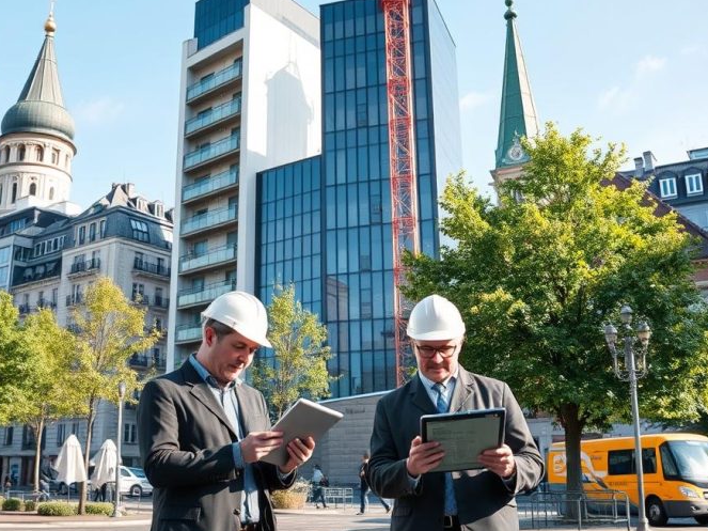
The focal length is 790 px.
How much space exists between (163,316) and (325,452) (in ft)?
97.0

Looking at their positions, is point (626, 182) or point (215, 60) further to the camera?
point (215, 60)

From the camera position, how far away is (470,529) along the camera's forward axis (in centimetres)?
378

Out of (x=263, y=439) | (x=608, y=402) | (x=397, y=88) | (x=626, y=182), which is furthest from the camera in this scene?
(x=397, y=88)

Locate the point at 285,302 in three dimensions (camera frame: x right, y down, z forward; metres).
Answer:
(-3.67, 2.00, 42.11)

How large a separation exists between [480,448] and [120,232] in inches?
2645

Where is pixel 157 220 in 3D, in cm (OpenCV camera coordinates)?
(-1824, -416, 7237)

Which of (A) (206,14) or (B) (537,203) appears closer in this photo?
(B) (537,203)

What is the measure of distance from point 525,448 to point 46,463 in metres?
56.2

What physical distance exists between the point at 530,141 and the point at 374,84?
40.2m

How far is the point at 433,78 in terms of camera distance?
206ft

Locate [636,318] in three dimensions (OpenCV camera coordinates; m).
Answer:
(7.10, 1.34, 20.27)

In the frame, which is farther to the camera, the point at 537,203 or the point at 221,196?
the point at 221,196

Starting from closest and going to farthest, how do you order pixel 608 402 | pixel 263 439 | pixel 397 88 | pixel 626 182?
pixel 263 439 < pixel 608 402 < pixel 626 182 < pixel 397 88

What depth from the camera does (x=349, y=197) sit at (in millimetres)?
60345

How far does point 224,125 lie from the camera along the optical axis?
65.2 meters

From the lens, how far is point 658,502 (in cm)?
2021

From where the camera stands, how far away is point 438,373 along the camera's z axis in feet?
13.6

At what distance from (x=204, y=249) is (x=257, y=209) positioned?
20.6 ft

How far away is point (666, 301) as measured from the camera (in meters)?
20.3

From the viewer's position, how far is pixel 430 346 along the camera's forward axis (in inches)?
161

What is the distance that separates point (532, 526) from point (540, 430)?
30.7 meters

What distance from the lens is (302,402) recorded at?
352 cm
